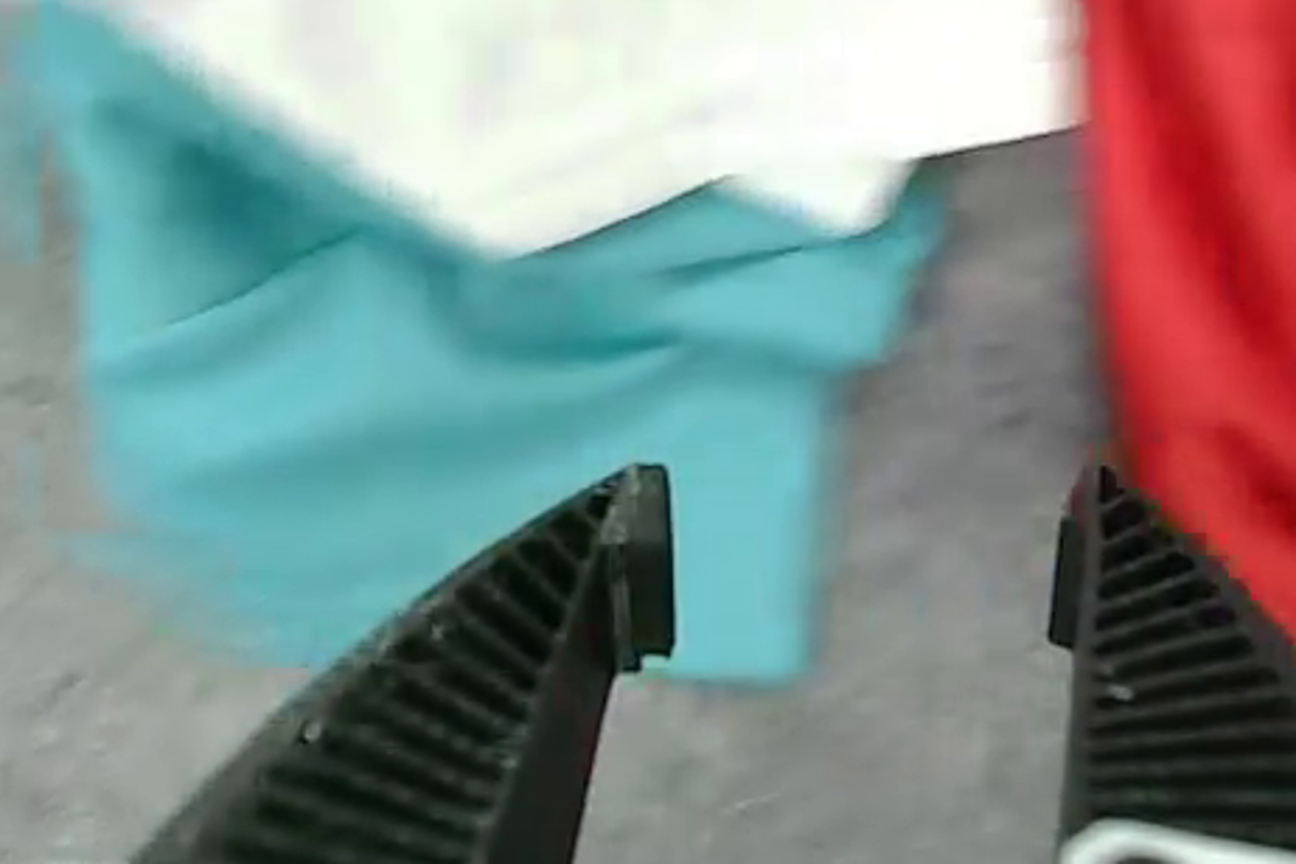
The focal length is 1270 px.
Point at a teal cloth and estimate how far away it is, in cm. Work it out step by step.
Pixel: (338, 399)
Opposite edges: (82, 313), (835, 468)
Apparent span = √((835 − 82)² + (468 − 313)²) = 769 px
Real span ≈ 11.3 cm
Depth = focal length × real span / apparent span = 1270 × 11.3 / 769 = 18.7 cm
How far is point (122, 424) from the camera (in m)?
0.175
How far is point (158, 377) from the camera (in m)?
0.170
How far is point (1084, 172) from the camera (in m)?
0.205
